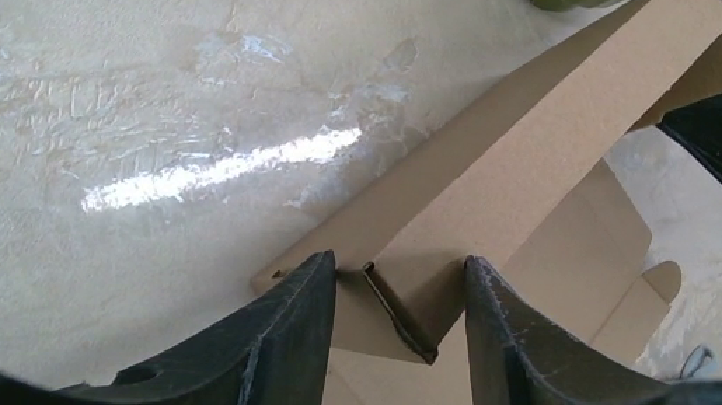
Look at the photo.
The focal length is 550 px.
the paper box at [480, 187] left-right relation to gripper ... Right.
